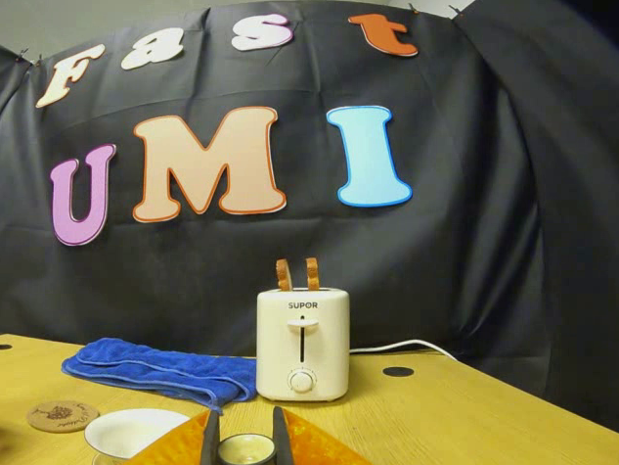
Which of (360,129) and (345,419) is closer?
(345,419)

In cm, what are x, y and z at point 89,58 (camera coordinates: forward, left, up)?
(92.8, 87.6, 93.7)

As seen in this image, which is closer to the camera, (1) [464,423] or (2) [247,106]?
(1) [464,423]

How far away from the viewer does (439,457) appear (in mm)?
213

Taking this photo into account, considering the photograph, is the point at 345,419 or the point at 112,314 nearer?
the point at 345,419

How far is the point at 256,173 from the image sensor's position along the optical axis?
82.7 cm

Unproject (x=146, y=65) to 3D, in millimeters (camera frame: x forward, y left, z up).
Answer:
(906, 550, 743)

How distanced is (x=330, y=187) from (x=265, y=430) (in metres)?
0.67

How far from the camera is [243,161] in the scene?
2.733 feet

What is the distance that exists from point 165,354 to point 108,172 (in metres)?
0.68

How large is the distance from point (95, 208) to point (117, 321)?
1.312 ft

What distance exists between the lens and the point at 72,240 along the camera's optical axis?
76.8 centimetres

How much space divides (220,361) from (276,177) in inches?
21.53

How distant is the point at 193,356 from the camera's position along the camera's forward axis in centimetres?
49.5

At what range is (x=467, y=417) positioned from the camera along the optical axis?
29.5 cm

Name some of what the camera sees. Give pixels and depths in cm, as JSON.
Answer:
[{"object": "teacup lid", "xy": [246, 451], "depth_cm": 10.0}]

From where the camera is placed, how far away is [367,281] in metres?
0.76

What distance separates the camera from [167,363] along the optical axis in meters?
0.44
